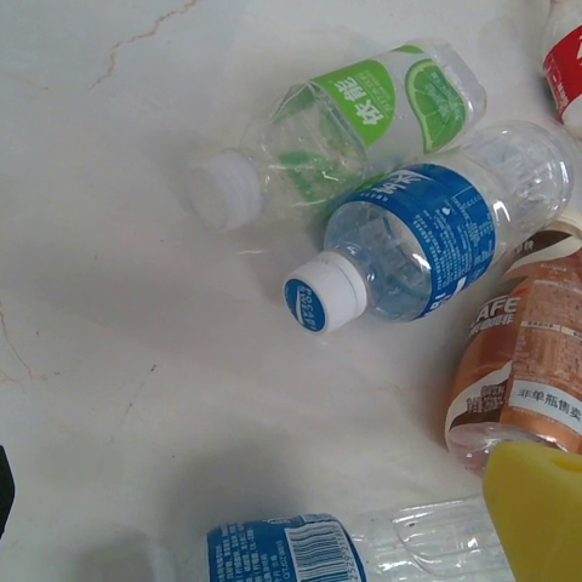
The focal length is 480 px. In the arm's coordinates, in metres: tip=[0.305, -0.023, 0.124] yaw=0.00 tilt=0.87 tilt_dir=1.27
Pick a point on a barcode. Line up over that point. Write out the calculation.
Barcode: at (298, 549)
Spot straight below the gripper: (158, 472)
Error right in the image ≈ 0.037 m
Error up in the image ≈ -0.023 m
Image right, in the arm's axes = (cos(yaw), sin(yaw)) = (cos(0.00), sin(0.00)) = (1.000, 0.000)
Image up, in the arm's axes = (-sin(yaw), cos(yaw)) = (0.000, 1.000)
Move = error right × image right + error up × image up = 0.037 × (1.000, 0.000) + (-0.023) × (0.000, 1.000) = (0.037, -0.023) m
Goal = tip + move = (0.305, -0.023) + (0.037, -0.023) = (0.342, -0.046) m
Distance to move = √(0.037² + (-0.023)²) = 0.044 m
Lined up before moving (within 0.02 m)? 0.044 ≥ 0.02, so no
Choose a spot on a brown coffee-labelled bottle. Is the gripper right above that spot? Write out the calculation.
Brown coffee-labelled bottle: at (529, 377)
Spot straight below the gripper: (158, 472)
Error right in the image ≈ 0.138 m
Error up in the image ≈ 0.035 m
Image right, in the arm's axes = (cos(yaw), sin(yaw)) = (cos(0.00), sin(0.00)) = (1.000, 0.000)
Image up, in the arm's axes = (-sin(yaw), cos(yaw)) = (0.000, 1.000)
Move = error right × image right + error up × image up = 0.138 × (1.000, 0.000) + 0.035 × (0.000, 1.000) = (0.138, 0.035) m
Goal = tip + move = (0.305, -0.023) + (0.138, 0.035) = (0.443, 0.012) m
Distance to move = √(0.138² + 0.035²) = 0.142 m
Lined up (within 0.02 m)? 0.142 ≥ 0.02, so no
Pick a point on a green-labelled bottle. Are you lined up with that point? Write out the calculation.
Green-labelled bottle: at (359, 121)
Spot straight below the gripper: (158, 472)
Error right in the image ≈ 0.069 m
Error up in the image ≈ 0.141 m
Image right, in the arm's axes = (cos(yaw), sin(yaw)) = (cos(0.00), sin(0.00)) = (1.000, 0.000)
Image up, in the arm's axes = (-sin(yaw), cos(yaw)) = (0.000, 1.000)
Move = error right × image right + error up × image up = 0.069 × (1.000, 0.000) + 0.141 × (0.000, 1.000) = (0.069, 0.141) m
Goal = tip + move = (0.305, -0.023) + (0.069, 0.141) = (0.374, 0.118) m
Distance to move = √(0.069² + 0.141²) = 0.157 m
Lined up (within 0.02 m)? 0.157 ≥ 0.02, so no
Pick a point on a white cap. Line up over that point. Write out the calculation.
White cap: at (341, 291)
Spot straight below the gripper: (158, 472)
Error right in the image ≈ 0.060 m
Error up in the image ≈ 0.066 m
Image right, in the arm's axes = (cos(yaw), sin(yaw)) = (cos(0.00), sin(0.00)) = (1.000, 0.000)
Image up, in the arm's axes = (-sin(yaw), cos(yaw)) = (0.000, 1.000)
Move = error right × image right + error up × image up = 0.060 × (1.000, 0.000) + 0.066 × (0.000, 1.000) = (0.060, 0.066) m
Goal = tip + move = (0.305, -0.023) + (0.060, 0.066) = (0.365, 0.043) m
Distance to move = √(0.060² + 0.066²) = 0.089 m
Lined up before moving (within 0.02 m)? 0.089 ≥ 0.02, so no
